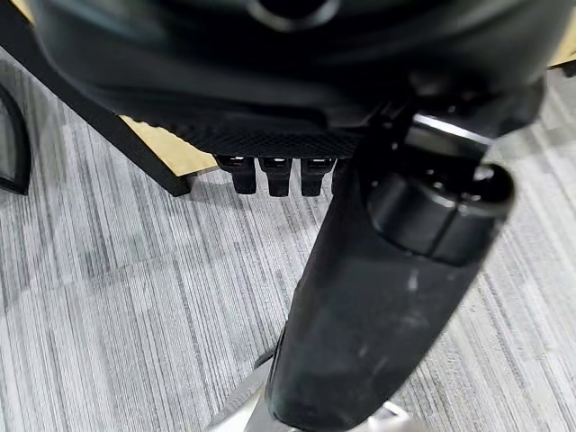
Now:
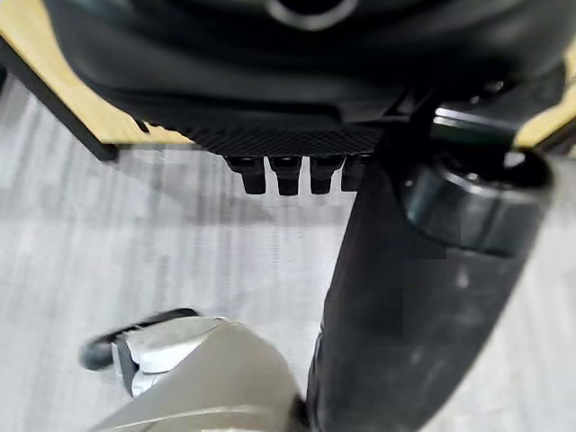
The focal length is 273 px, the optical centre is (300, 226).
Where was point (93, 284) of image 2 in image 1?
[223, 317]
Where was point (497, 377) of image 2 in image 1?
out of view
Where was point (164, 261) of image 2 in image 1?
[278, 275]
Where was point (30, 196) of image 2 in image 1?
[120, 254]
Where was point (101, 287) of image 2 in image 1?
[231, 317]
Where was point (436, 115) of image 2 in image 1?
moved
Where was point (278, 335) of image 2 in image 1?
hidden
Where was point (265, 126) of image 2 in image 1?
on the gripper
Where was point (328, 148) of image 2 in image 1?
on the gripper
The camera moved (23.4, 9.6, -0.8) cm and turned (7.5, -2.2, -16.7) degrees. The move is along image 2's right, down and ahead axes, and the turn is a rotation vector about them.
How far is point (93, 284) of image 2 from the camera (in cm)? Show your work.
Match in image 1: (223, 317)
Lens distortion: small
Without the rotation = (223, 317) rotated by (-7.5, 2.2, 16.7) degrees = (202, 331)
Disparity in x = 202 - 93 = 109 px
Pixels from centre = 202 - 300 = -98 px
Depth = (focal length * move right - pixels from centre * move ahead) / disparity = (273 * 23.4 - (-98) * (-0.8)) / 109 = (6388.2 - 78.4) / 109 = 6309.8 / 109 = 57.9 cm
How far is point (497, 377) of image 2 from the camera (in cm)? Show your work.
Match in image 1: out of view, so can't triangulate
Depth by eye ~ 59.9 cm
